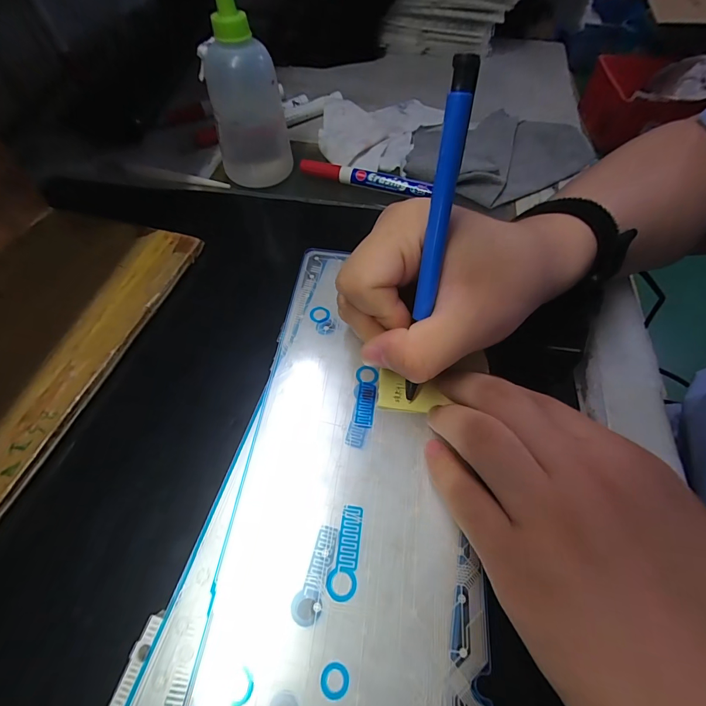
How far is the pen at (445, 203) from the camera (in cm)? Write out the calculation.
Opposite edges: (467, 54), (423, 319)
Actual size across the view ~ 11.1 cm
Size in pixels = sqrt((467 - 423)**2 + (319 - 54)**2) = 269 px
Focal length ~ 360 px
Depth = focal length * actual size / size in pixels = 360 * 11.1 / 269 = 14.9 cm
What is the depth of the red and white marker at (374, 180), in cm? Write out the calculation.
Opposite edges: (299, 166), (432, 191)
Actual size across the view ~ 13.0 cm
Size in pixels = sqrt((432 - 299)**2 + (191 - 166)**2) = 135 px
Depth = focal length * actual size / size in pixels = 360 * 13.0 / 135 = 34.7 cm
